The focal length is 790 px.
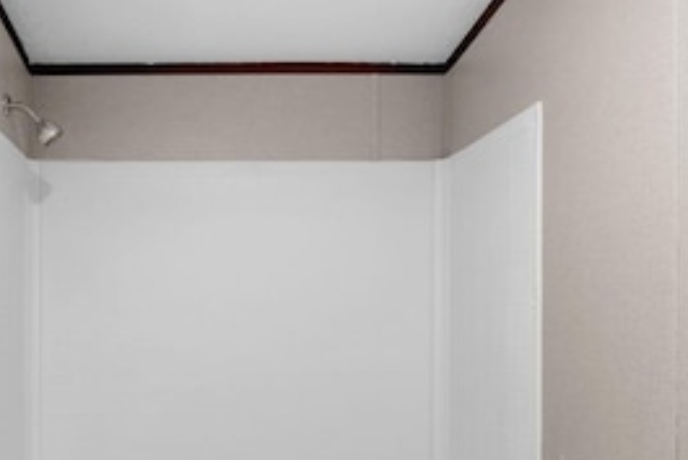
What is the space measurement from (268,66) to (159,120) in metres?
0.45

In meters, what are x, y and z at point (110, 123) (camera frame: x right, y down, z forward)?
(-0.89, -0.40, 2.97)

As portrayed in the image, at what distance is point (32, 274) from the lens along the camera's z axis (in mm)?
2828

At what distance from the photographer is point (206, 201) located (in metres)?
3.02

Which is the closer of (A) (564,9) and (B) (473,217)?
(A) (564,9)

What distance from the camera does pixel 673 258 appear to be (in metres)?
1.63

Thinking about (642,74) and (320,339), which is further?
(320,339)

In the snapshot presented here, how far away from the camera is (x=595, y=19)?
2.00 m

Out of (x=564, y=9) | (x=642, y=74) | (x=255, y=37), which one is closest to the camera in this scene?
(x=642, y=74)

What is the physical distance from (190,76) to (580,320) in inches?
68.0

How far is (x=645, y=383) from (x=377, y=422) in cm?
147

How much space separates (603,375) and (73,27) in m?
1.93

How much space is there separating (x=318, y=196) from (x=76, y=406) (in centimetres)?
121

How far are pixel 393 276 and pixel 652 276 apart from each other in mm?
1480

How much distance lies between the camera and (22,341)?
8.71 feet

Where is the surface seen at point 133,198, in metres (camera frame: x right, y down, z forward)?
(-0.80, -0.12, 2.96)

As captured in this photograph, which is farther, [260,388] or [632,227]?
[260,388]

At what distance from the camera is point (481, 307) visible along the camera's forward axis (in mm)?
2722

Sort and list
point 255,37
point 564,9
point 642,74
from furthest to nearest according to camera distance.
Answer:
point 255,37, point 564,9, point 642,74

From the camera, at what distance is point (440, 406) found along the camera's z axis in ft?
9.96

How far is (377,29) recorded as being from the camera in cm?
284

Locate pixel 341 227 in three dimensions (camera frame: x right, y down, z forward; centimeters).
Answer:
(-3, 0, 310)

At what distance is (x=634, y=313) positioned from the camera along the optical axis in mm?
1750
